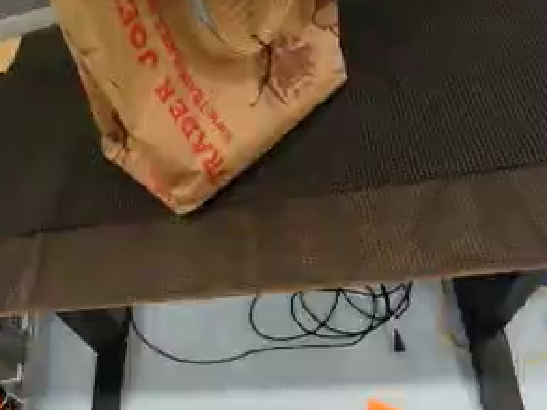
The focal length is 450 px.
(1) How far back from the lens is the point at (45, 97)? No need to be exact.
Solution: 30 in
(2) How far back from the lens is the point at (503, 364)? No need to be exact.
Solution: 40 in
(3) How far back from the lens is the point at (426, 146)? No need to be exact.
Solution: 23 in
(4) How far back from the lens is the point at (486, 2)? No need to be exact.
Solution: 31 in
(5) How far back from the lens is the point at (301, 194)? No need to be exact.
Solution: 22 in
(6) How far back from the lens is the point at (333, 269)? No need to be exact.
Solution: 19 in
